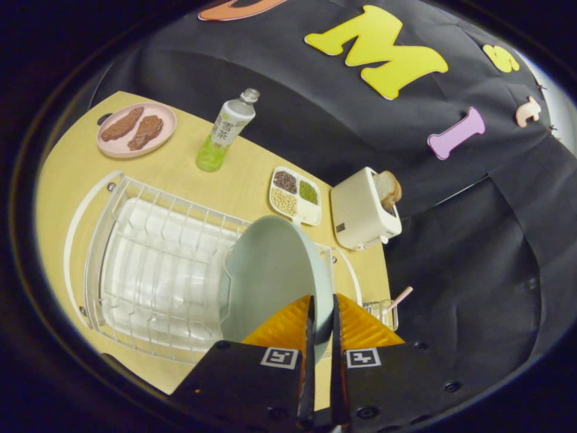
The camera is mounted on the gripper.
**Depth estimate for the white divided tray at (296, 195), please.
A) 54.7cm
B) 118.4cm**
A

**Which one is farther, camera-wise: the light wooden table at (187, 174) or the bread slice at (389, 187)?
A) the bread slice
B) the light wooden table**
A

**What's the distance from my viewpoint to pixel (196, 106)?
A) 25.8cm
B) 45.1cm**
B

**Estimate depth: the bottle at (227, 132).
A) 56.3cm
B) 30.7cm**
B

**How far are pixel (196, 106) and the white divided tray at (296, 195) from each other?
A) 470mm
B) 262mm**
A

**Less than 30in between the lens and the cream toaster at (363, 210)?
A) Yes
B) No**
A

